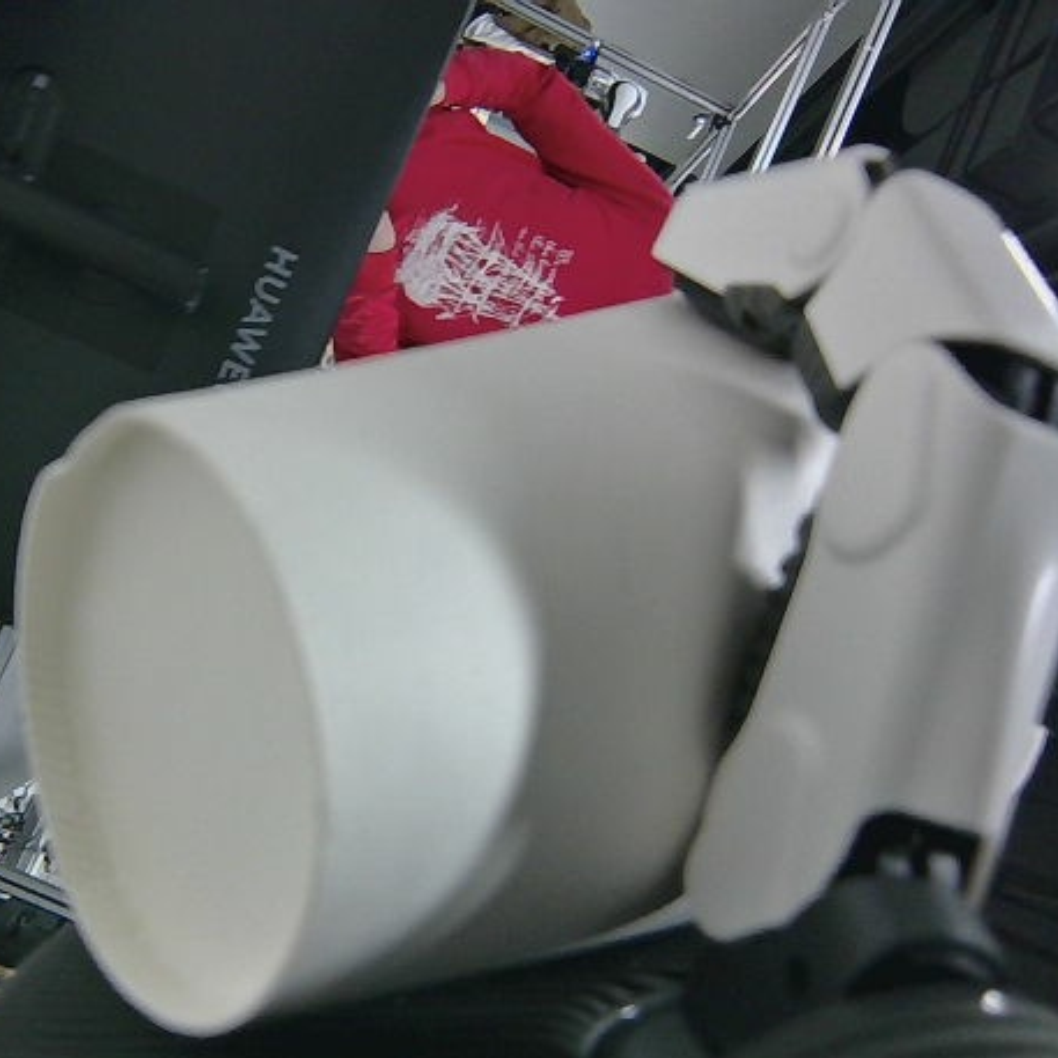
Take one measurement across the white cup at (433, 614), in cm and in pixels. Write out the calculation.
Actual size ≈ 6.6 cm
Opposite edges: (383, 359), (502, 961)
Apparent size = √((502 − 383)² + (961 − 359)²) = 614 px
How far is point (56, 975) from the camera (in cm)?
12.8
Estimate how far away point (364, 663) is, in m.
0.09
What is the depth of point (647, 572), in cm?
10.8
